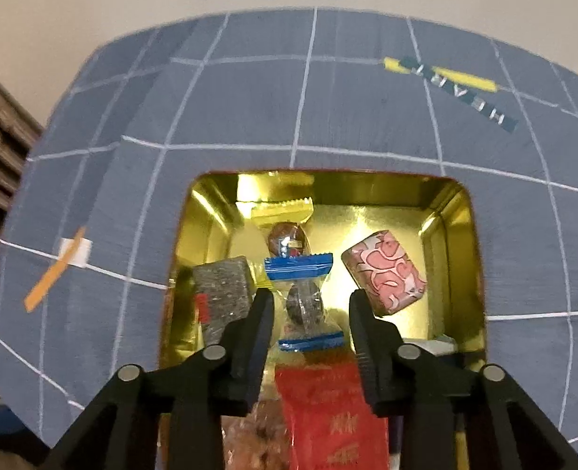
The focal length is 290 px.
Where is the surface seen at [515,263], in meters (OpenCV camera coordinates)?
(0.178, 0.025, 0.178)

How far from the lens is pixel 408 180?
164 millimetres

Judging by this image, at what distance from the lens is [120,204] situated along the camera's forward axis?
0.229 metres

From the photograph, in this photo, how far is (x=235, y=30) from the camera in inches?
12.04

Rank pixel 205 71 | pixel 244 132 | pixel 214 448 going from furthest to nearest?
pixel 205 71 → pixel 244 132 → pixel 214 448

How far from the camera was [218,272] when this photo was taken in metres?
0.176

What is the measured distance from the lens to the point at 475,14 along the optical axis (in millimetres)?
246

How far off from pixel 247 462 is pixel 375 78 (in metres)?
0.331

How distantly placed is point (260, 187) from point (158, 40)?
338mm

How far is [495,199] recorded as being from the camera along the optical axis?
0.197 meters

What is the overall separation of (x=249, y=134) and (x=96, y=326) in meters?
0.212

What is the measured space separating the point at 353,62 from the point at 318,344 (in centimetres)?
27.2

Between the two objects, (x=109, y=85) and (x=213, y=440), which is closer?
(x=213, y=440)

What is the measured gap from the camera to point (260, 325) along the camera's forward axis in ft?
0.312

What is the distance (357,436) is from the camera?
121 mm

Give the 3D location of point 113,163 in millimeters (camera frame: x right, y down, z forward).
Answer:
(-171, -66, 238)

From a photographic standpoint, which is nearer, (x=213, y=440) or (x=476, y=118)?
(x=213, y=440)

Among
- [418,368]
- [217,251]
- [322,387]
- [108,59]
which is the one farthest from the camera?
[108,59]

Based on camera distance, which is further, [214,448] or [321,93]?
[321,93]

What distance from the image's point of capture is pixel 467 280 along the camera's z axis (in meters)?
0.149

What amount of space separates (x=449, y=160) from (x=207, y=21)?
1.216 feet

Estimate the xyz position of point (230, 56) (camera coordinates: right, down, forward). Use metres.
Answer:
(-0.072, -0.205, 0.287)

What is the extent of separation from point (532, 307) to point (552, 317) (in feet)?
0.090
